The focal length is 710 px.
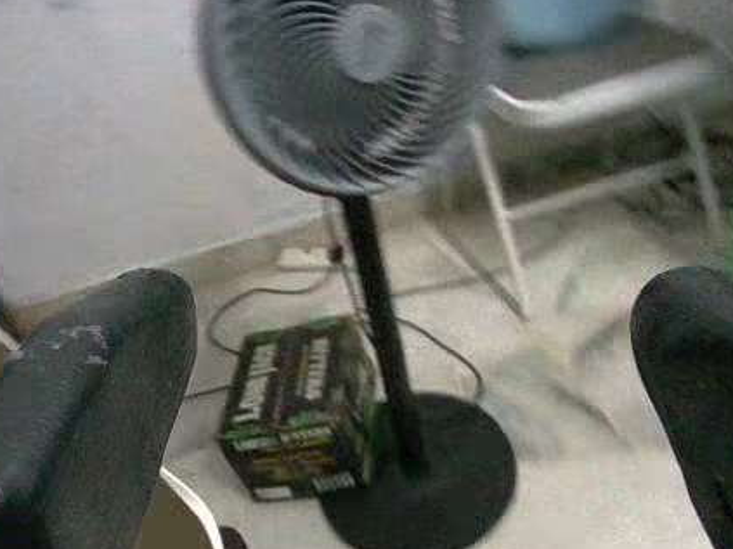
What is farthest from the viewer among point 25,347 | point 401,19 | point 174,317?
point 401,19

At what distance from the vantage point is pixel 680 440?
3.50 inches

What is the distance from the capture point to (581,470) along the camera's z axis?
97.9 cm

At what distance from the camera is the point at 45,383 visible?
0.214 ft

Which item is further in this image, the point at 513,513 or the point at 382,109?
the point at 513,513

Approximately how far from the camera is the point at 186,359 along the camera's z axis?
101 millimetres

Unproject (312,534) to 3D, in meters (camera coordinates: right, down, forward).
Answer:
(-0.075, 0.359, 0.977)

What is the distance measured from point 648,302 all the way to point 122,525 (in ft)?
0.243

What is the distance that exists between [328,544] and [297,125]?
622 mm

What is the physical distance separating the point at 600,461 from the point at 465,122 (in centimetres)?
58.1

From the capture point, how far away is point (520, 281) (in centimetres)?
121.4

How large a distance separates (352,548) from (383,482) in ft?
0.329

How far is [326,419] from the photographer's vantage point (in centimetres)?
93.9

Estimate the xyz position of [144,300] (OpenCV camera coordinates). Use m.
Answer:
(-0.026, 0.003, 0.083)

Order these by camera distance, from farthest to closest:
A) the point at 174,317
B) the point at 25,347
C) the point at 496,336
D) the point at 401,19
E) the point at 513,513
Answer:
the point at 496,336, the point at 513,513, the point at 401,19, the point at 174,317, the point at 25,347

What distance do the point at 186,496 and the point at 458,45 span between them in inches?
16.95

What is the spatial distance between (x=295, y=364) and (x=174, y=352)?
96.0 cm

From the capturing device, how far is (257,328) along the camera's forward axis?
1.345 m

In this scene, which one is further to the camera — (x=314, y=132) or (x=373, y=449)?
(x=373, y=449)

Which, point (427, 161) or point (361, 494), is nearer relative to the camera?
point (427, 161)

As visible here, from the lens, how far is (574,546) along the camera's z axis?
90.1cm

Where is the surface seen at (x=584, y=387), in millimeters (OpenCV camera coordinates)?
(336, 174, 1088)

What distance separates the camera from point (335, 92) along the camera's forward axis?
58.0 cm
